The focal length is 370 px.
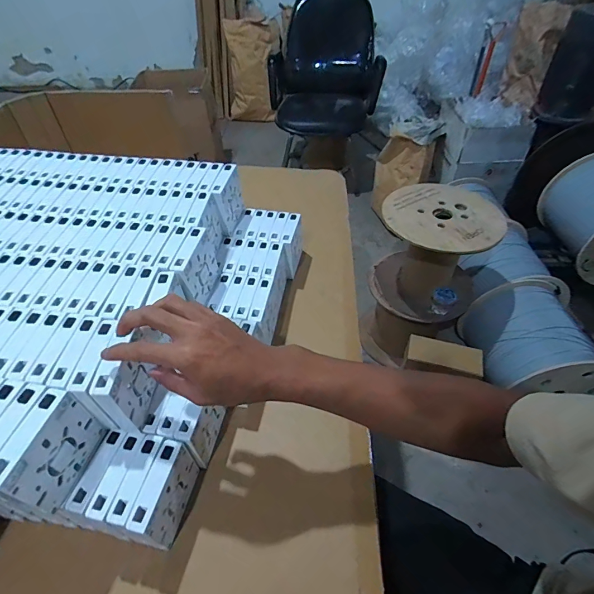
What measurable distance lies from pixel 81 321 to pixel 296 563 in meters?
0.347

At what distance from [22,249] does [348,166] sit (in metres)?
1.743

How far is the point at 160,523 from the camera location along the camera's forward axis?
37.5 centimetres

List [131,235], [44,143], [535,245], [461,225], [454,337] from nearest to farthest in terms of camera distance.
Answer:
[131,235]
[44,143]
[461,225]
[454,337]
[535,245]

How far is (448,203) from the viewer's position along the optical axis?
1.115 meters

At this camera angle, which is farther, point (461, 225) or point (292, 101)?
point (292, 101)

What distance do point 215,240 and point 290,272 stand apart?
14.6 centimetres

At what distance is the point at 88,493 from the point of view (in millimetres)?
365

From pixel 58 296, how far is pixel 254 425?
288 millimetres

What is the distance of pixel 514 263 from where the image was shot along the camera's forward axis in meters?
1.292

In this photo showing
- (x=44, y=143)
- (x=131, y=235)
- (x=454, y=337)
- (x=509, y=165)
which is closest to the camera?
(x=131, y=235)

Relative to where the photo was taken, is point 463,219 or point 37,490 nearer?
point 37,490

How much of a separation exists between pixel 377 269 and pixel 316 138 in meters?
1.040

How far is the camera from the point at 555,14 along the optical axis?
4.861ft

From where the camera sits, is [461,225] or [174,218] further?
[461,225]

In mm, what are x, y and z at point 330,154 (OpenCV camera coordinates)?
(181, -775, 2029)

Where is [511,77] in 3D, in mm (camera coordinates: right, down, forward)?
(1092, -1115, 1891)

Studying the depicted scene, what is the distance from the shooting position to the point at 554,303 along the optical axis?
1.194 meters

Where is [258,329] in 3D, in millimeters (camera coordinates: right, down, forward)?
(-54, 45, 519)

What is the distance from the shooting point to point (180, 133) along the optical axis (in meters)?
1.887

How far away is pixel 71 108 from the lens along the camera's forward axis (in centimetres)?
89.3

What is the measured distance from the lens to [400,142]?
5.570 ft

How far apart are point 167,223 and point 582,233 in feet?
5.728
